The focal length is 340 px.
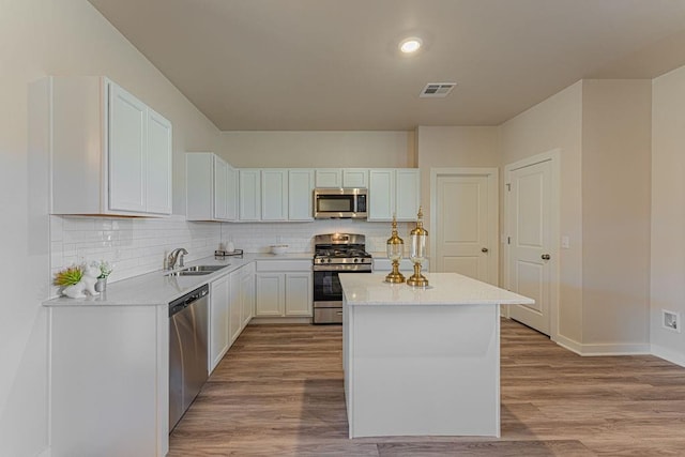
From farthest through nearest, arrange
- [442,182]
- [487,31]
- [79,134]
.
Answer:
1. [442,182]
2. [487,31]
3. [79,134]

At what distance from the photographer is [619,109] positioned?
11.2 feet

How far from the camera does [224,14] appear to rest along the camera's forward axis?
7.55ft

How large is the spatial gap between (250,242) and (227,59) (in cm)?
278

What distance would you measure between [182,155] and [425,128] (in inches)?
127

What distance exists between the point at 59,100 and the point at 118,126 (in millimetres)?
293

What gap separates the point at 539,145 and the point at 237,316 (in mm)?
3959

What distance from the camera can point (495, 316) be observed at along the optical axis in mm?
2080

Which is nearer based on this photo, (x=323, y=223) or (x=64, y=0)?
(x=64, y=0)

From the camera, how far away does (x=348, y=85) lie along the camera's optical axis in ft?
11.3

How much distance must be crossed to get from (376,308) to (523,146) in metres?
3.46

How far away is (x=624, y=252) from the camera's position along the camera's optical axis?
3414mm

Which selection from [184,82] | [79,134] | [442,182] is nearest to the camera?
[79,134]

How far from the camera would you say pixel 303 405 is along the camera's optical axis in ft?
8.23

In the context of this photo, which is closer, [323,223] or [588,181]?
[588,181]

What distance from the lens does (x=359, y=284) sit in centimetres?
241

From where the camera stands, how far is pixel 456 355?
2.10 metres

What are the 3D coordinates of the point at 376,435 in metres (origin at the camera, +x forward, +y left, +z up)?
(2.11, -0.21, -1.27)

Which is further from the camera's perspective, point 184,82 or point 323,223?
point 323,223

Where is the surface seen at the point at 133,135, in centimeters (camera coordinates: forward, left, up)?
(213, 130, 58)

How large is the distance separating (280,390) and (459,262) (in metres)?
3.24

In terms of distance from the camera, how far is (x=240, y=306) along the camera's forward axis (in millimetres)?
3785

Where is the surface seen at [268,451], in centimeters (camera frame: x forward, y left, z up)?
(200, 43, -130)
